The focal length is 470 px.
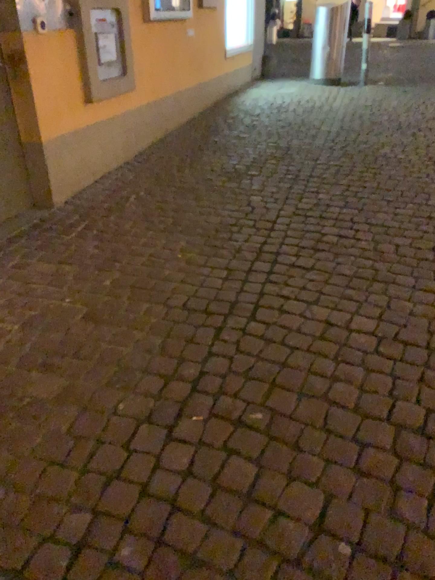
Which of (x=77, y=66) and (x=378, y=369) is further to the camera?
(x=77, y=66)

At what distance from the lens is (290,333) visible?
6.47ft

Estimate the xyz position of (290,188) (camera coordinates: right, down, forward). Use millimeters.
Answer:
(539, -702, 3477)

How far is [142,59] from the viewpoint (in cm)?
413

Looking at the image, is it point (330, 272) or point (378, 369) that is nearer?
point (378, 369)

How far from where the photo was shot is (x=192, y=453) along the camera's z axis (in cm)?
148

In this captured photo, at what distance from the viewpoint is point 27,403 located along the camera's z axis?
1656 mm

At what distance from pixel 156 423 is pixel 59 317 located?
78 cm

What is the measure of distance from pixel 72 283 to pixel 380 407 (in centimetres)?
152

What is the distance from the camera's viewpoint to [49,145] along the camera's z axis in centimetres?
303

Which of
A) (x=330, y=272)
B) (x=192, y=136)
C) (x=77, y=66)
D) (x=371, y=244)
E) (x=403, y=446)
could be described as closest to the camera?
(x=403, y=446)

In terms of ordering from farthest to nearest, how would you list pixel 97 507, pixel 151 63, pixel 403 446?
pixel 151 63
pixel 403 446
pixel 97 507

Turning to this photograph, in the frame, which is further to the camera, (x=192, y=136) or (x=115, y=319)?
(x=192, y=136)

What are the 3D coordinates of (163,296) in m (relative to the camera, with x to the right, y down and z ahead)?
(-0.25, 0.06, 2.24)

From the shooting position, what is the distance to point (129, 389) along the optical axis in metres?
1.72

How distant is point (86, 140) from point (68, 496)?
2714mm

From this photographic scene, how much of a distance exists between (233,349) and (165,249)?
0.95m

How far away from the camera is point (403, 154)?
4055 millimetres

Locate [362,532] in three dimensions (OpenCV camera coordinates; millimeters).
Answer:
(377, 642, 1222)

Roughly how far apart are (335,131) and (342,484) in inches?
164

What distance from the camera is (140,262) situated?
8.26 feet

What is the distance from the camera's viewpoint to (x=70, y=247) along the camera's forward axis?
2680mm

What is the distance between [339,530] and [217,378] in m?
0.68
